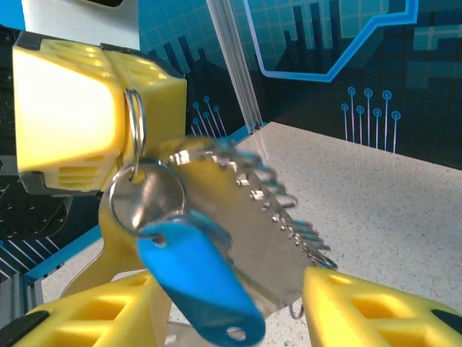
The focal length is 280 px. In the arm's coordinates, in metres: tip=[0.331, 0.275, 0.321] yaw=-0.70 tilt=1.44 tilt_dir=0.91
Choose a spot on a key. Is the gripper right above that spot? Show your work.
Key: at (198, 277)
Spot straight below the gripper: (236, 281)
Gap right in the image ≈ -0.006 m
Gap up in the image ≈ -0.009 m
Image right, in the arm's axes = (cos(yaw), sin(yaw)) = (cos(-0.70), sin(-0.70)) = (0.765, -0.644)
Image up, in the arm's axes = (-sin(yaw), cos(yaw)) = (0.644, 0.765)
Move = gap right × image right + gap up × image up = -0.006 × (0.765, -0.644) + (-0.009) × (0.644, 0.765) = (-0.010, -0.003) m
Goal = tip + move = (0.331, 0.275) + (-0.010, -0.003) = (0.321, 0.272) m
Distance to move = √((-0.010)² + (-0.003)²) = 0.010 m
Lined up (within 0.02 m)? 0.010 < 0.02, so yes
